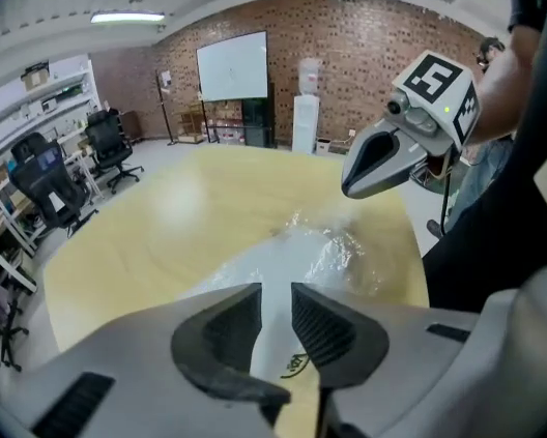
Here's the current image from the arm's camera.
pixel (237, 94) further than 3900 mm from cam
No.
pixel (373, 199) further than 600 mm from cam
No.
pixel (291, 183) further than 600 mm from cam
No.
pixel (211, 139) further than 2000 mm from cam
Yes.
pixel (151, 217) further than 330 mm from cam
No.
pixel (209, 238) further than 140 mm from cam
Yes.
